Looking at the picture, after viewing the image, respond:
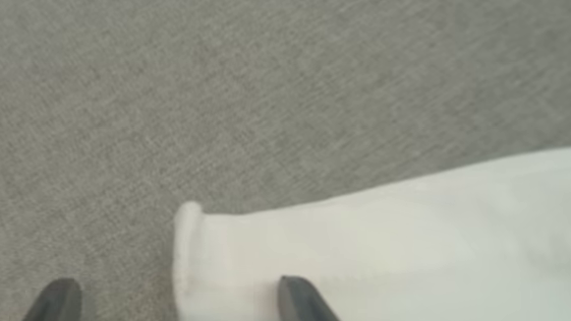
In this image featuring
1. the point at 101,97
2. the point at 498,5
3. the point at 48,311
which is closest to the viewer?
the point at 48,311

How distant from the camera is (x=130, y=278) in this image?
3.89 inches

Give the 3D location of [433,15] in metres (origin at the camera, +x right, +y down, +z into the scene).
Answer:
(0.037, -0.036, 0.147)

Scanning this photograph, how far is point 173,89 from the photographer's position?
5.00 inches

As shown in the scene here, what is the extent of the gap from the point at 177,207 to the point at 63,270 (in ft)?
0.093

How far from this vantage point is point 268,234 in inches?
4.27

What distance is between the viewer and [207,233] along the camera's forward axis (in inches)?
4.18

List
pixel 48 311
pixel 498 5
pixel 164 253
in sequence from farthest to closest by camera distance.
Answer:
1. pixel 498 5
2. pixel 164 253
3. pixel 48 311

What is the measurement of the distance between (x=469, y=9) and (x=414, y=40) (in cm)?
1.9

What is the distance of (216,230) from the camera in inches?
4.21

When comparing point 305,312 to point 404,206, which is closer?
point 305,312

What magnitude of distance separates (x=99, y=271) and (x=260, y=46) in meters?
0.072

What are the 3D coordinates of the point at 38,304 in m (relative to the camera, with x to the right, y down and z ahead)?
(-0.045, 0.026, 0.084)

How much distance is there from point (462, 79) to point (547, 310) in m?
0.058

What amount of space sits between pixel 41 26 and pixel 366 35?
0.089 meters

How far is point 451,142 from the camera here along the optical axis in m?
0.124

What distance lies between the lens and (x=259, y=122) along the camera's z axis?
123 mm

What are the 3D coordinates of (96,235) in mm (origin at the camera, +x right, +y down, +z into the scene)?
(-41, 16, 103)

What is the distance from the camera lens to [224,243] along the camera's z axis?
0.106m

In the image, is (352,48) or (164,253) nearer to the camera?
(164,253)

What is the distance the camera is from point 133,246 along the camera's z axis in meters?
0.103

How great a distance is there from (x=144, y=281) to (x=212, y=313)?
0.016 m

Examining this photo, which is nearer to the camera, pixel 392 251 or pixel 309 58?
pixel 392 251
